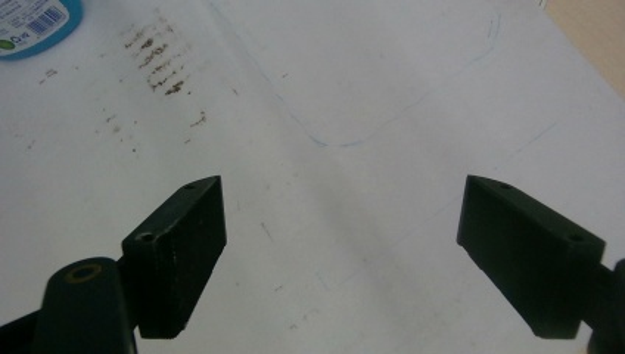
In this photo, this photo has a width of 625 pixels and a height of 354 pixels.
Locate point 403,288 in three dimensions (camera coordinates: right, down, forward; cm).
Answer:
(6.2, 7.6, 21.7)

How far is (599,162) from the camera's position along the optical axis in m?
0.224

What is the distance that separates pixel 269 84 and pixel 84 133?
0.147 meters

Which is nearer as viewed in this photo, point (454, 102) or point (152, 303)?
point (152, 303)

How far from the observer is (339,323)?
21.6 cm

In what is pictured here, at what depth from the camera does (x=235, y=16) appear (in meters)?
0.254

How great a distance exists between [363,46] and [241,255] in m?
0.181

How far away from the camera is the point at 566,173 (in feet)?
0.733

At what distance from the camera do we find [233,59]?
248mm

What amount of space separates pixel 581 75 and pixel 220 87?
26.9cm

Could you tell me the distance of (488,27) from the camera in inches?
9.56

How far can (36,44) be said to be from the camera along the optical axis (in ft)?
0.818

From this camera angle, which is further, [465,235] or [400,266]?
[400,266]

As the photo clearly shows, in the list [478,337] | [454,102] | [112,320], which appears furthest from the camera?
[454,102]

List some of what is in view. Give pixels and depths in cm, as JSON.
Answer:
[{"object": "barcode", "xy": [42, 21], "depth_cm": 23.9}]

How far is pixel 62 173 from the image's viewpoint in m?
0.241

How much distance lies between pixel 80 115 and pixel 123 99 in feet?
0.117

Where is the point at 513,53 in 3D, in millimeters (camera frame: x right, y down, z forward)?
(151, -92, 239)
